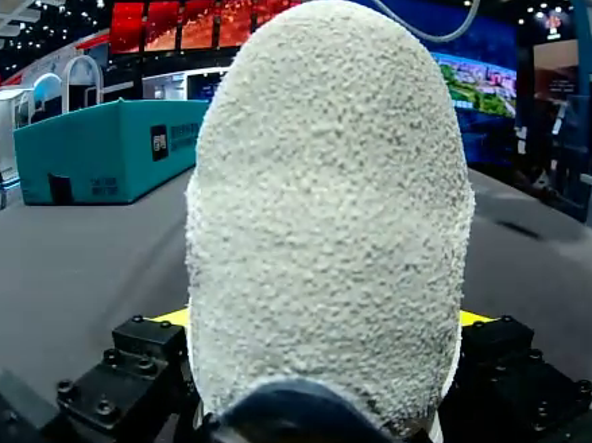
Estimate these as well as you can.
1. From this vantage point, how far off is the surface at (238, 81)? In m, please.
0.06 m.
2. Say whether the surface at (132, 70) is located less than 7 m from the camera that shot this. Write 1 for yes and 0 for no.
1
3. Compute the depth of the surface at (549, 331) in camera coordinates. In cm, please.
The surface at (549, 331) sits about 11 cm away.
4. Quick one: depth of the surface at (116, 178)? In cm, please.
That's 34 cm.
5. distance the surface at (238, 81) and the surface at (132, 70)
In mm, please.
My estimate is 6038 mm.
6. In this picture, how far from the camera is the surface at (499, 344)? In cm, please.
Depth: 6 cm.
